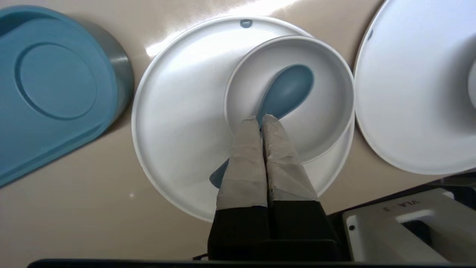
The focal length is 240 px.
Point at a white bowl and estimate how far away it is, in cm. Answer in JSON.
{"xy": [316, 124], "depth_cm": 24.1}
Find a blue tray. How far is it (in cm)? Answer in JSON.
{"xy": [67, 78], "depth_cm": 22.4}
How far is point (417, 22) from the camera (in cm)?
24.1
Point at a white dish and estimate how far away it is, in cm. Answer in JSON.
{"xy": [182, 138], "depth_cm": 27.2}
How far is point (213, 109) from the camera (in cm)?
26.4
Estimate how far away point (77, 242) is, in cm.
32.7
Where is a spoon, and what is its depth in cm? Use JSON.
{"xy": [288, 90], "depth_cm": 22.8}
